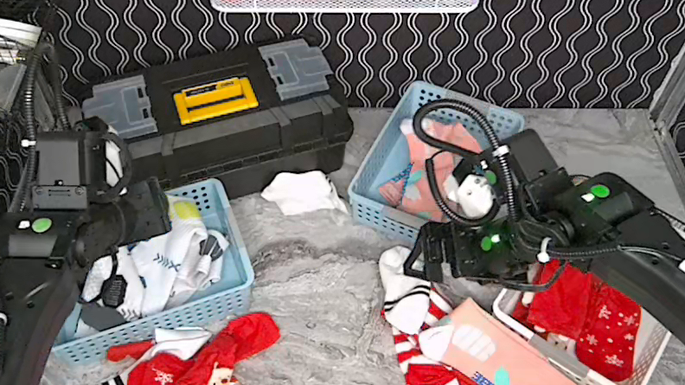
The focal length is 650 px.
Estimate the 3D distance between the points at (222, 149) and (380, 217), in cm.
27.0
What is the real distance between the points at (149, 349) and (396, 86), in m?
0.66
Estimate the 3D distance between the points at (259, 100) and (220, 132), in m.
0.08
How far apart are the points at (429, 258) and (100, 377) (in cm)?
51.0
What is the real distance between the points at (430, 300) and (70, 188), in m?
0.53
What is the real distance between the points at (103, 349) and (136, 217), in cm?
28.5
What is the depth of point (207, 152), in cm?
98.8
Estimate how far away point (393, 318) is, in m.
0.91
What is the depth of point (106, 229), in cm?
64.5
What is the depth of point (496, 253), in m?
0.68
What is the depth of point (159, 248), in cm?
95.6
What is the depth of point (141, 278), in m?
0.93
